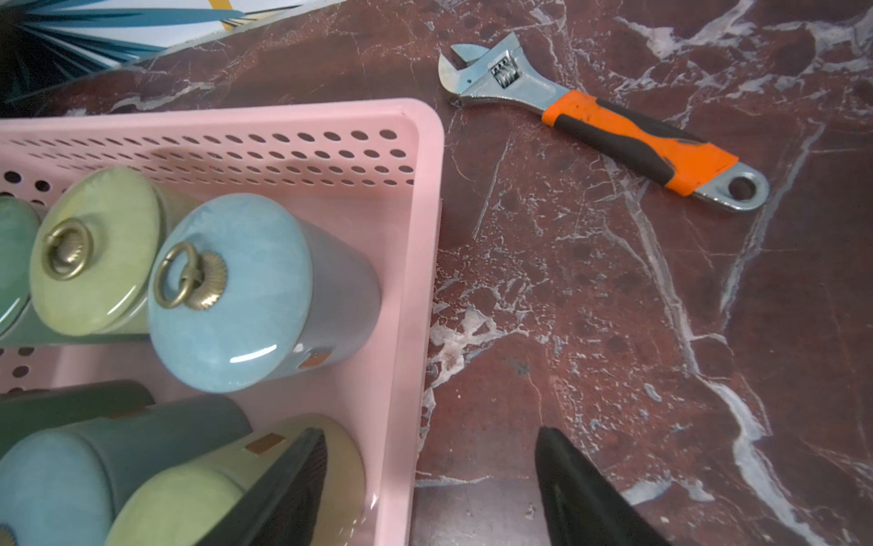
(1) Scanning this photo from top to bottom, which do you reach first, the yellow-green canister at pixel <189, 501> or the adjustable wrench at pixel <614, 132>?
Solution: the adjustable wrench
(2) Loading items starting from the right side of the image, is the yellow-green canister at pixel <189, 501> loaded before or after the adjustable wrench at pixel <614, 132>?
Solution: after
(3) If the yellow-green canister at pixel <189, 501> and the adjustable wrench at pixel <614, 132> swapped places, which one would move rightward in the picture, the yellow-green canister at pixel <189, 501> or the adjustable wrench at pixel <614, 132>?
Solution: the yellow-green canister
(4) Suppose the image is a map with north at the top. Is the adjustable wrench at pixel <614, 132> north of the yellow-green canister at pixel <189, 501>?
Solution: yes
